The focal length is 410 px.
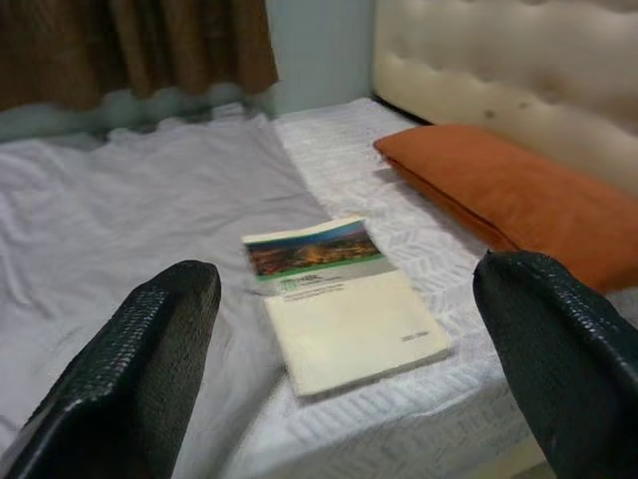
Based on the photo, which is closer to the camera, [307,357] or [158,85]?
[307,357]

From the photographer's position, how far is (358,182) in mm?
844

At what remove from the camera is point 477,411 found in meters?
0.49

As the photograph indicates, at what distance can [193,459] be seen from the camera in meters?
0.36

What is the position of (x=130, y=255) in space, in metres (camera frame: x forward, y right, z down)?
(0.633, -0.306, 0.025)

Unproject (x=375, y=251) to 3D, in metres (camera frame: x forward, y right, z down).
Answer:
(0.626, 0.081, 0.018)

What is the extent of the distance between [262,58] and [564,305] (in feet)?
3.44

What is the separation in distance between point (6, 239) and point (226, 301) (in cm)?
44.7

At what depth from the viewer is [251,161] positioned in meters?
0.90

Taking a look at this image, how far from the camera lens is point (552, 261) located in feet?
0.27

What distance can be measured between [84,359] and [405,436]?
46.3 cm

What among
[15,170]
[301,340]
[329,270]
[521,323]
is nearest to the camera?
[521,323]

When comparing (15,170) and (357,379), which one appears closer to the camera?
(357,379)

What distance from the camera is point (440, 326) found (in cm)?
51.2

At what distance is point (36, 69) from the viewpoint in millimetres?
873

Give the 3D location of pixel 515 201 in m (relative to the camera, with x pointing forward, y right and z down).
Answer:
(0.564, 0.271, -0.055)

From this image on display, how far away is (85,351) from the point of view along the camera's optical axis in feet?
0.20

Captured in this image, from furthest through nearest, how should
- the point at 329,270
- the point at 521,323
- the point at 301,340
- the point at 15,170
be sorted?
1. the point at 15,170
2. the point at 329,270
3. the point at 301,340
4. the point at 521,323

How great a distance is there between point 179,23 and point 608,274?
37.51 inches

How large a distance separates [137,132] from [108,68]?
157 mm

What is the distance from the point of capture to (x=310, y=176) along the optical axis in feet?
2.86

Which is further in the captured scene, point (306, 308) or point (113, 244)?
point (113, 244)

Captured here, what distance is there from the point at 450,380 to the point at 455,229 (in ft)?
0.96
